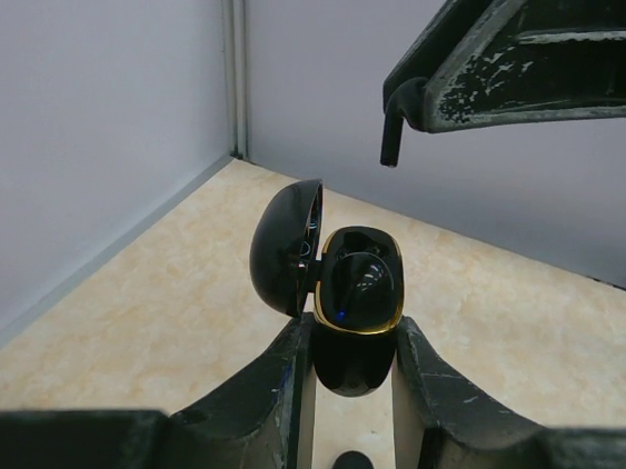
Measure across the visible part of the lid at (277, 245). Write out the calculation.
Real size ≈ 1.7 cm
Edges: (252, 243), (317, 249)
Size in pixels = √((317 - 252)² + (249 - 243)²) = 65 px
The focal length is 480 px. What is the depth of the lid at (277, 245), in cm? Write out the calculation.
Depth = focal length × real size / size in pixels = 480 × 1.7 / 65 = 12.6 cm
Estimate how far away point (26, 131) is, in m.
0.498
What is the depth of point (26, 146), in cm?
50.4
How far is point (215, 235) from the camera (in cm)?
68.9
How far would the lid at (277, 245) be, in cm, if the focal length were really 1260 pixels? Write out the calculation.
Depth = focal length × real size / size in pixels = 1260 × 1.7 / 65 = 33.0 cm
